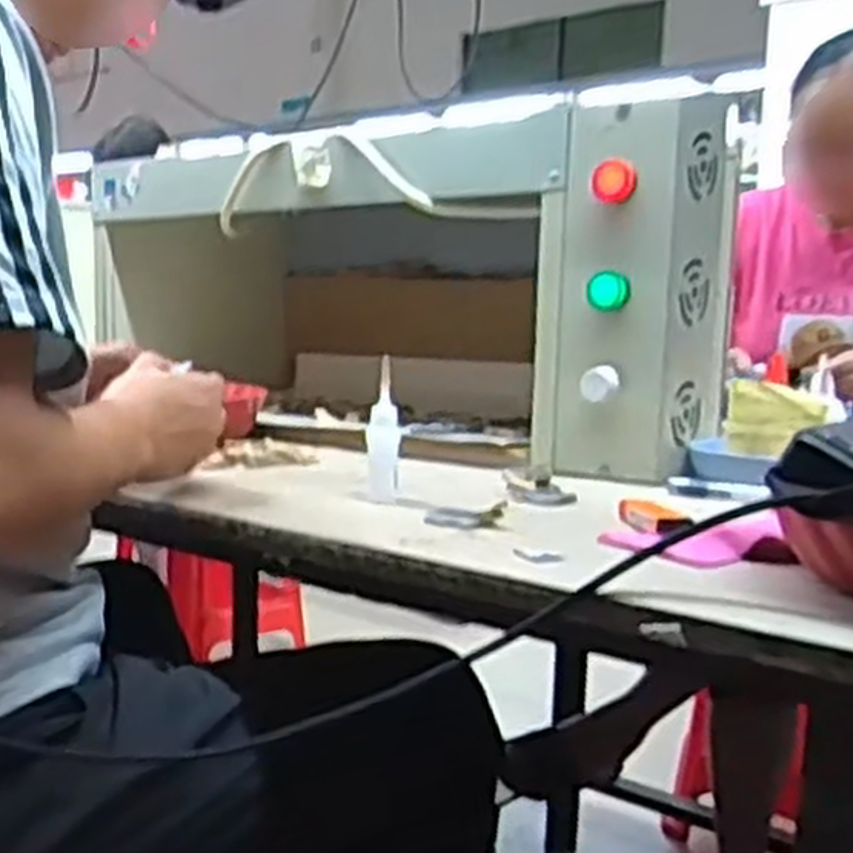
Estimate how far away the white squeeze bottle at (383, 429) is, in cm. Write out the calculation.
Edge pixels: (384, 355), (384, 502)
Physical span ≈ 9.7 cm
Apparent span = 502 - 355 = 147 px
Focal length ≈ 1190 px
Distance = focal length · physical span / apparent span = 1190 · 9.7 / 147 = 78.5 cm
